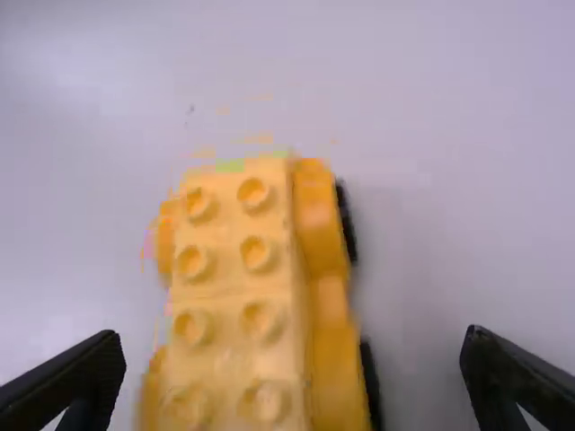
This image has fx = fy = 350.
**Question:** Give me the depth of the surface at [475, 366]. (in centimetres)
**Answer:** Looks like 8.7 centimetres.

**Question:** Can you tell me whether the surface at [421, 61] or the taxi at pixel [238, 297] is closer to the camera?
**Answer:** Pretty sure it's the taxi at pixel [238, 297].

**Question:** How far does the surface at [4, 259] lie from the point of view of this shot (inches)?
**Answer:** Roughly 6.2 inches.

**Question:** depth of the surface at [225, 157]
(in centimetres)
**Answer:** Estimated at 15.1 centimetres.

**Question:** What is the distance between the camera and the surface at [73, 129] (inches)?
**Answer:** Somewhere near 7.3 inches.

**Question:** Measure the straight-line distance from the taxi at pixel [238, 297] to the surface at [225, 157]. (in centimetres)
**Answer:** That's roughly 8.5 centimetres.

